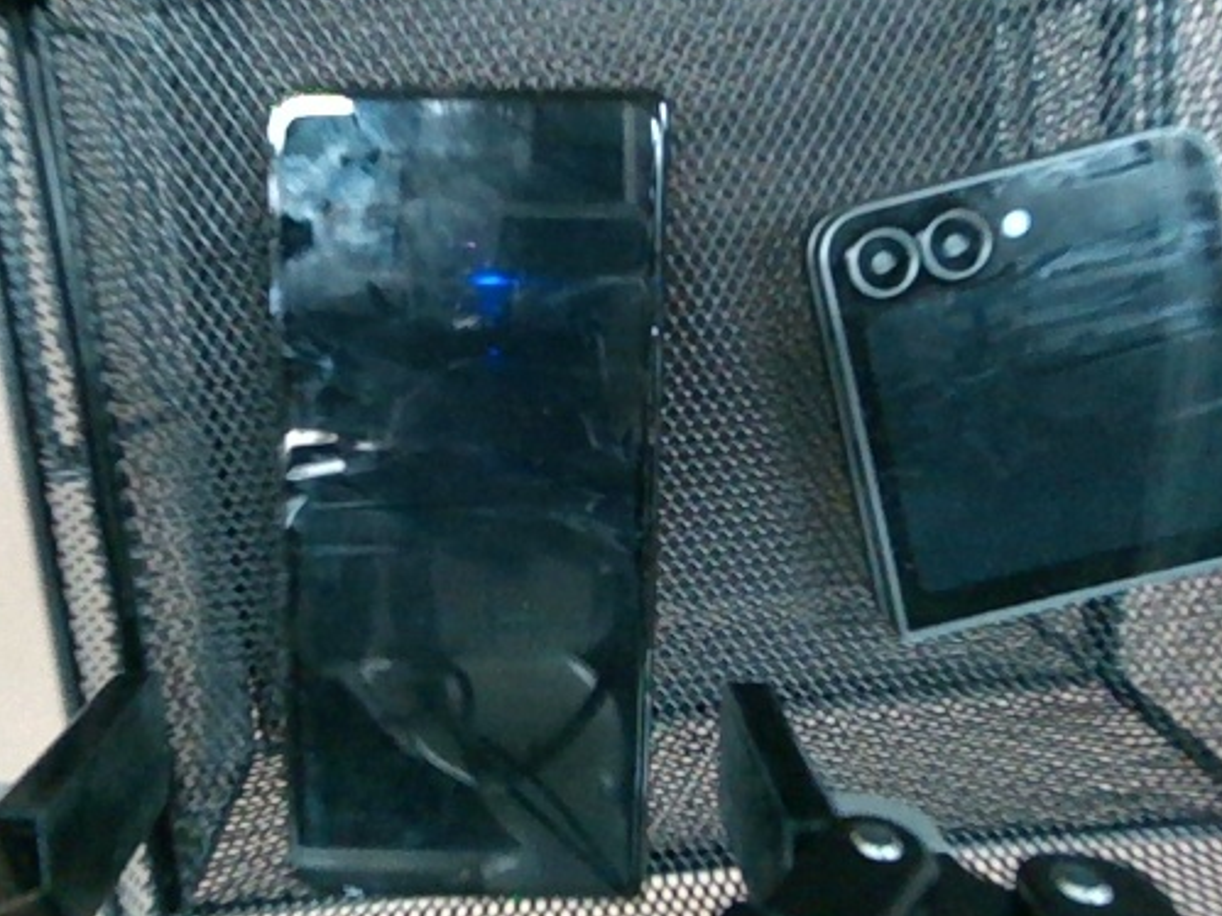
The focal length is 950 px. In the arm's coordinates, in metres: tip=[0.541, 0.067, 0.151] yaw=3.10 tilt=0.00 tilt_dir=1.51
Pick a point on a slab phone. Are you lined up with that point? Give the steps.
Slab phone: pixel (466, 500)
Going straight down, the gripper lands at: (454, 666)
Gap right in the image ≈ 0.003 m
Gap up in the image ≈ 0.032 m
Image right, in the arm's axes = (cos(yaw), sin(yaw)) = (cos(3.10), sin(3.10)) = (-0.999, 0.042)
Image up, in the arm's axes = (-sin(yaw), cos(yaw)) = (-0.042, -0.999)
Move = gap right · image right + gap up · image up = 0.003 · (-0.999, 0.042) + 0.032 · (-0.042, -0.999) = (-0.004, -0.032) m
New position = tip + move = (0.541, 0.067) + (-0.004, -0.032) = (0.537, 0.035) m
Length of the move = √((-0.004)² + (-0.032)²) = 0.032 m
Lined up (within 0.02 m)? 0.032 ≥ 0.02, so no
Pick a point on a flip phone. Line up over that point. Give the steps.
Flip phone: pixel (1046, 410)
Going straight down, the gripper lands at: (454, 666)
Gap right in the image ≈ 0.109 m
Gap up in the image ≈ 0.048 m
Image right, in the arm's axes = (cos(yaw), sin(yaw)) = (cos(3.10), sin(3.10)) = (-0.999, 0.042)
Image up, in the arm's axes = (-sin(yaw), cos(yaw)) = (-0.042, -0.999)
Move = gap right · image right + gap up · image up = 0.109 · (-0.999, 0.042) + 0.048 · (-0.042, -0.999) = (-0.111, -0.043) m
New position = tip + move = (0.541, 0.067) + (-0.111, -0.043) = (0.430, 0.024) m
Length of the move = √((-0.111)² + (-0.043)²) = 0.119 m
Lined up before the move (within 0.02 m)? 0.119 ≥ 0.02, so no
